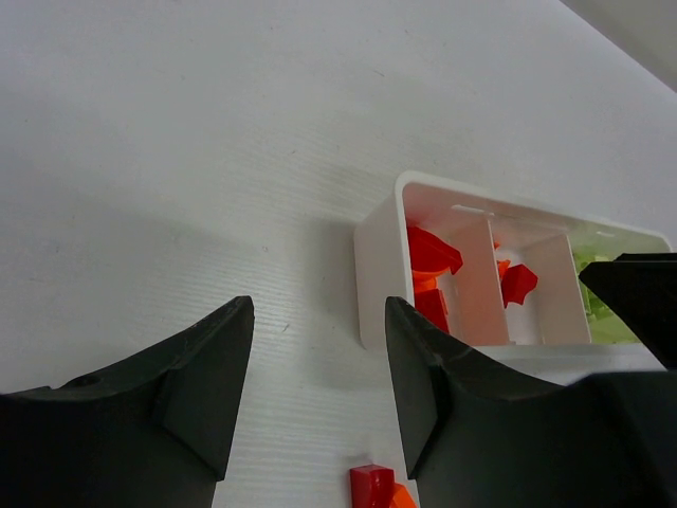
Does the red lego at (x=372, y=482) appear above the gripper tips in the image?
No.

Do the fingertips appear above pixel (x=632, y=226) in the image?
No.

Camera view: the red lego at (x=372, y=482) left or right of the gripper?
Confirmed: right.

